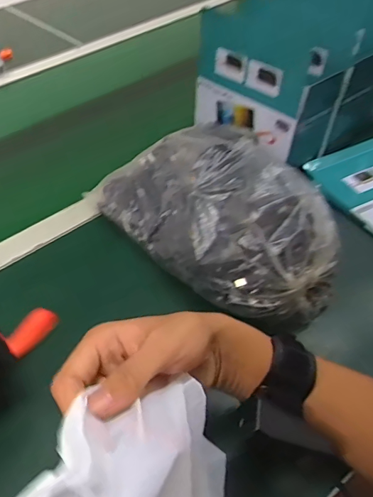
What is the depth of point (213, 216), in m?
0.438
